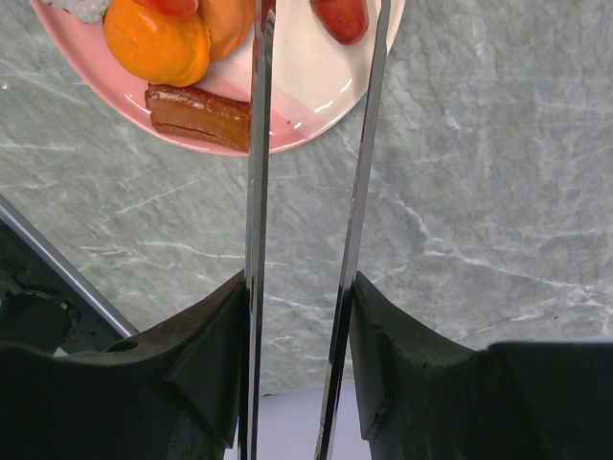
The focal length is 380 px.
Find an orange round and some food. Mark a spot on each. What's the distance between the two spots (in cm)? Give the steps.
Orange round: pixel (160, 48), depth ≈ 19.6 cm
Food: pixel (188, 112), depth ≈ 23.9 cm
Difference in the image plane ≈ 2.0 cm
Depth difference = 23.9 - 19.6 = 4.3 cm
Distance = √(difference in the image plane² + depth difference²) = √(2.0² + 4.3²) = 4.7 cm
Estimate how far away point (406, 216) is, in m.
0.313
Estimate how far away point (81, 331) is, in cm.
40.8
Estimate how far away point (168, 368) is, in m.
0.064
